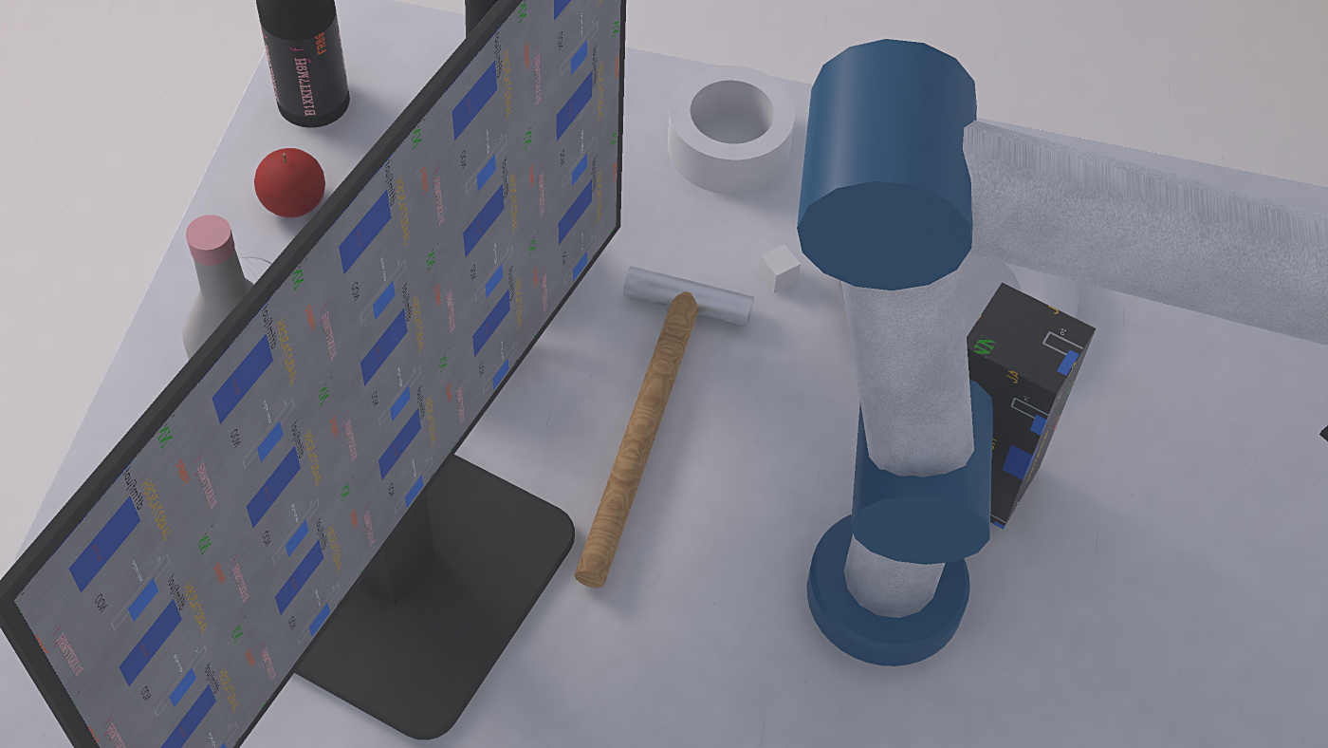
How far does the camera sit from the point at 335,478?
1161 mm

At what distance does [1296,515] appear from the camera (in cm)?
148.7

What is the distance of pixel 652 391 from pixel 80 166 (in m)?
1.34

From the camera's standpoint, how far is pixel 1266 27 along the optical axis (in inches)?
108.80

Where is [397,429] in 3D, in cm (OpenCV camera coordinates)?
(-17.8, 3.7, 122.2)

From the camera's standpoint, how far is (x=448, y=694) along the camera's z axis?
53.69 inches

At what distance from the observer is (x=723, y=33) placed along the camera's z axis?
271.6cm

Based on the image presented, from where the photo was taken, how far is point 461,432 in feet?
4.39

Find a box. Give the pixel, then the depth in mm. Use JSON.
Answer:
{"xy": [1023, 384], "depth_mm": 1316}

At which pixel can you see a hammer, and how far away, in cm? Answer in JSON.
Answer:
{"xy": [652, 402], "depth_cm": 149.5}

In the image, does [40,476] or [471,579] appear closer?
[471,579]

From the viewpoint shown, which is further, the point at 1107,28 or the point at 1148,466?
the point at 1107,28

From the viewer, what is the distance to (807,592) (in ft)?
4.67

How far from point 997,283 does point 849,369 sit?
163 millimetres

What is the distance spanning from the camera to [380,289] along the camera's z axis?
1097mm

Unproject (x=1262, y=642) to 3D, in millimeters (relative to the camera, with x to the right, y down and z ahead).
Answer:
(467, 209, 1423)

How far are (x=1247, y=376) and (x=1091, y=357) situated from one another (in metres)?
0.13

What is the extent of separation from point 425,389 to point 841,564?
0.37 metres

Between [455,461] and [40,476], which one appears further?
[40,476]
